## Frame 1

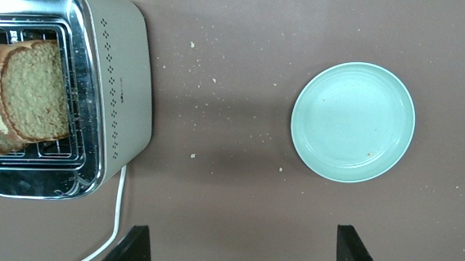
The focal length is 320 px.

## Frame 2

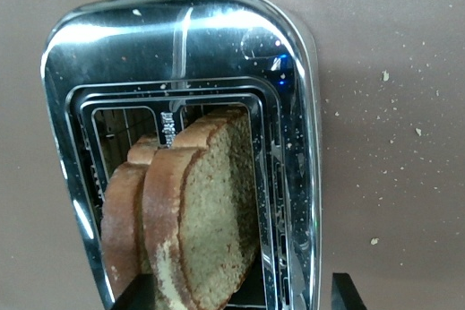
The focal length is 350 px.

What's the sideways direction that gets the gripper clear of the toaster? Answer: right
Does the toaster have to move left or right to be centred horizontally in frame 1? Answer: right
